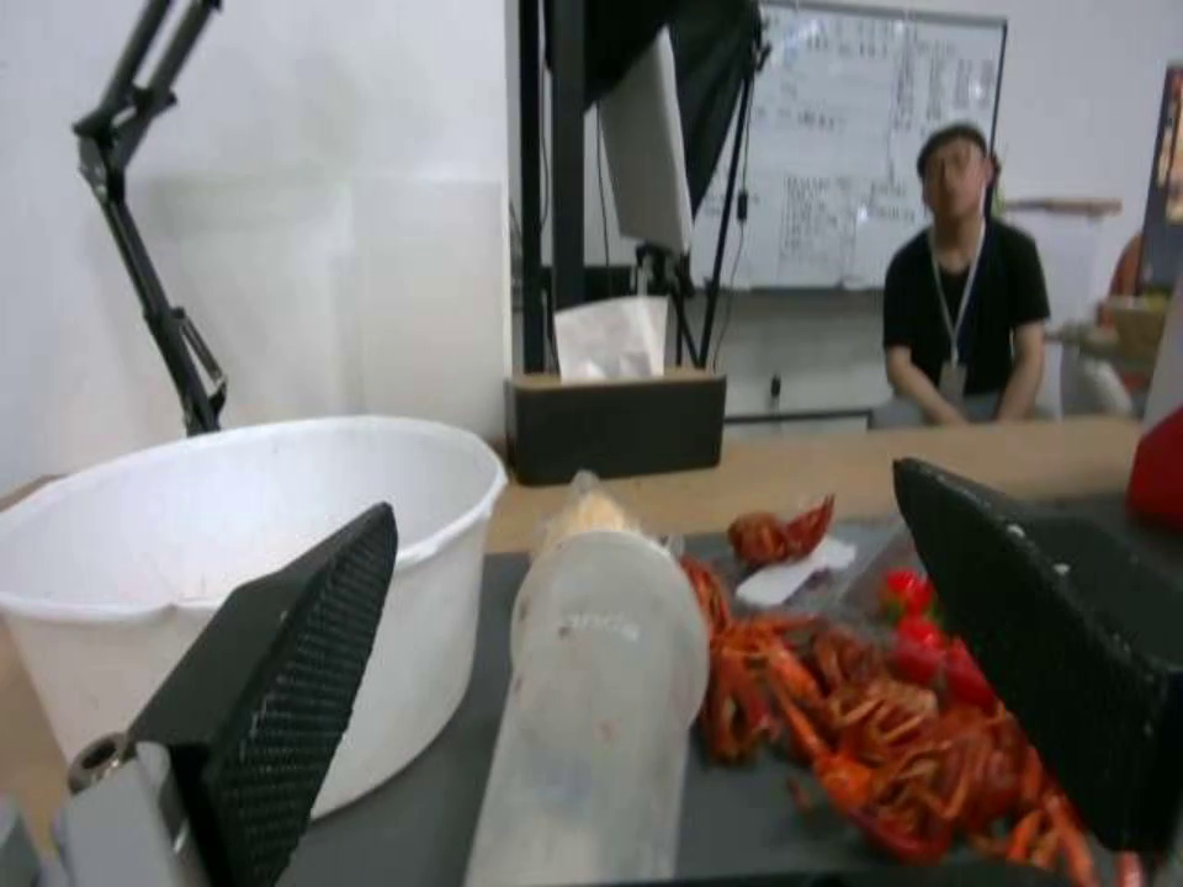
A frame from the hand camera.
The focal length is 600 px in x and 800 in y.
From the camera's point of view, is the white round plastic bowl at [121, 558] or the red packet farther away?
red packet

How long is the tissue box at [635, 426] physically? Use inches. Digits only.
9.5

